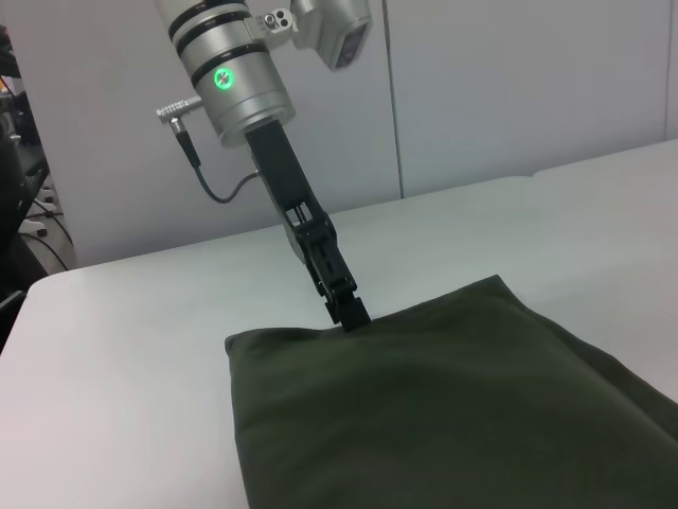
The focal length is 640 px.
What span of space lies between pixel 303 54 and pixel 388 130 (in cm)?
13.8

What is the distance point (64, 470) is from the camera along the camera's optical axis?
0.382 metres

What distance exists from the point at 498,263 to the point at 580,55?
402mm

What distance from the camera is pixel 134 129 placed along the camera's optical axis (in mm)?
738

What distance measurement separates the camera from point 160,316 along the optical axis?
22.47 inches

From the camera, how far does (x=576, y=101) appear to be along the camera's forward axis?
850mm

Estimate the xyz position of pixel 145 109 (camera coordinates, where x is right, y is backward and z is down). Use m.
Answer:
(-0.226, -0.733, -0.166)

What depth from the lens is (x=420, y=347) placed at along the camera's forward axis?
0.424 m

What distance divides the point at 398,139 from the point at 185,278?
32.4 centimetres

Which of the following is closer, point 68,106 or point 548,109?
point 68,106

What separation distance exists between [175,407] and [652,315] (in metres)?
0.330

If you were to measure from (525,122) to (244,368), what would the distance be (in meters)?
0.558

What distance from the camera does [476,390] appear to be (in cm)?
38.1

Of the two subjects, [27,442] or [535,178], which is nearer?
[27,442]

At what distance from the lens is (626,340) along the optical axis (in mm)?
422

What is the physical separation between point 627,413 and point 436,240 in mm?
326

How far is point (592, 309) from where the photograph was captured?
0.470 metres

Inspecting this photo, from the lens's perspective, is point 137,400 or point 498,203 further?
point 498,203

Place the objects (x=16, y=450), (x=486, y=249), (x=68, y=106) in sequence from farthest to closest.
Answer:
(x=68, y=106), (x=486, y=249), (x=16, y=450)

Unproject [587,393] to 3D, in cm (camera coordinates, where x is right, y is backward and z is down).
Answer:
(13.8, -36.9, 7.9)

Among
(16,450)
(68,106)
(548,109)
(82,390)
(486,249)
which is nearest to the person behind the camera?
(16,450)

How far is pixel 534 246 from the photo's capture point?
0.599 metres

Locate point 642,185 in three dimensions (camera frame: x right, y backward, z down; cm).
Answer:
(33.1, -72.2, -7.9)
